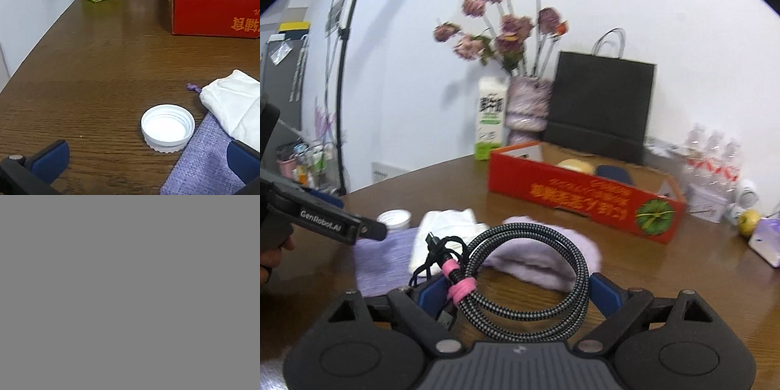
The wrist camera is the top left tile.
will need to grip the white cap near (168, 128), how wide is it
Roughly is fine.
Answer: Around 4 cm.
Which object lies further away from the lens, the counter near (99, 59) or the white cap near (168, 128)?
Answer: The counter.
